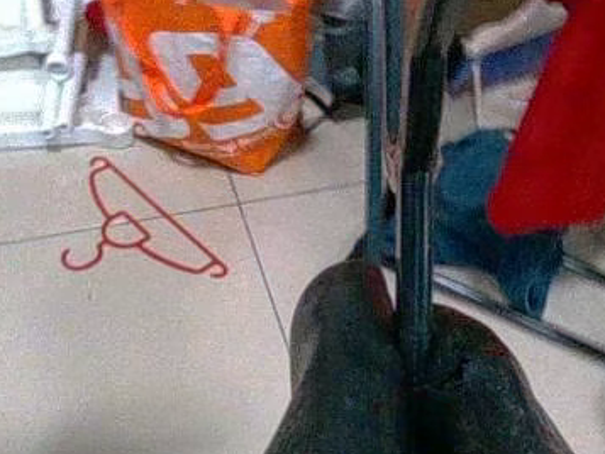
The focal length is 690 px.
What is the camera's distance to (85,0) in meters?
1.321

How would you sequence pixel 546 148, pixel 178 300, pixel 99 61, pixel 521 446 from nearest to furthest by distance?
pixel 521 446, pixel 546 148, pixel 178 300, pixel 99 61

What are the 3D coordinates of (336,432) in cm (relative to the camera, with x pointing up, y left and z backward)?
(-1.9, -0.3, -6.1)

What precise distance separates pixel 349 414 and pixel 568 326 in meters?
0.976

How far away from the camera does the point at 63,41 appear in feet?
3.982

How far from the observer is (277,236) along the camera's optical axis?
105.4cm

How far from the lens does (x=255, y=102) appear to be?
1.029 m

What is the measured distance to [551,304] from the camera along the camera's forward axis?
0.982m

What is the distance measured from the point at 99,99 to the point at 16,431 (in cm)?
60.6

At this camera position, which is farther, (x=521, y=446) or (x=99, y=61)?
(x=99, y=61)

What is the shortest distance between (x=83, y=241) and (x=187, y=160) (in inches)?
8.85

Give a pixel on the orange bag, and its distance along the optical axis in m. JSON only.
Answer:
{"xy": [197, 38], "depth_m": 0.961}

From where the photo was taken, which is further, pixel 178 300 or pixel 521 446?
pixel 178 300

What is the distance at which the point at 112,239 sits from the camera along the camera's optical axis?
1.041 m

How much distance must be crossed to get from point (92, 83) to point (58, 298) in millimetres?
450

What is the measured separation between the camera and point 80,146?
1.178m

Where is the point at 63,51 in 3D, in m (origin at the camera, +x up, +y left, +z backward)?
(0.292, 0.401, -1.199)

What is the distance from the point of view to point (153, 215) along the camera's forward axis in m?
1.074
